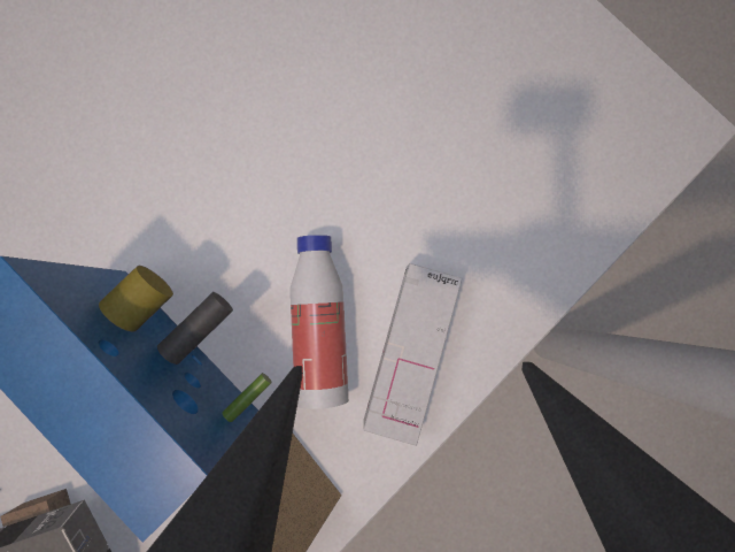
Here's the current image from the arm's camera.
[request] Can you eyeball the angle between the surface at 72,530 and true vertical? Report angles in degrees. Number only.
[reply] 1
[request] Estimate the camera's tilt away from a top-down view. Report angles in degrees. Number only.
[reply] 3
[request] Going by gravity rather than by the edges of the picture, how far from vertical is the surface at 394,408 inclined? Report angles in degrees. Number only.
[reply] 90
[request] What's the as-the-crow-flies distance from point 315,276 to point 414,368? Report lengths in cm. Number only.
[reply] 11.1
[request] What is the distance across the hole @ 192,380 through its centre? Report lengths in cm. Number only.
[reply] 1.6
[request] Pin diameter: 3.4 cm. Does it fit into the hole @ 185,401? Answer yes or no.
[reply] no
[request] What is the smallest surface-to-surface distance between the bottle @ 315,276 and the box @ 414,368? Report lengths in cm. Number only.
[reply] 1.8
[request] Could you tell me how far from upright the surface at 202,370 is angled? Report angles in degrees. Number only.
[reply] 0
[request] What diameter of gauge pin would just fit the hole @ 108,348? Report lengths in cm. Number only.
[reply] 1.5
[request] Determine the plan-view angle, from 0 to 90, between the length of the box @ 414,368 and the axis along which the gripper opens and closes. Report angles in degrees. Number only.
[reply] 73
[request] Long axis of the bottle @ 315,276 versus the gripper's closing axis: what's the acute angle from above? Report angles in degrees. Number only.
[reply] 88
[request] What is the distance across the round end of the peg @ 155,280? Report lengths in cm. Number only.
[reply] 3.3
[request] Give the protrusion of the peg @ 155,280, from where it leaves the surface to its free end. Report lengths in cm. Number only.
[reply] 3.7
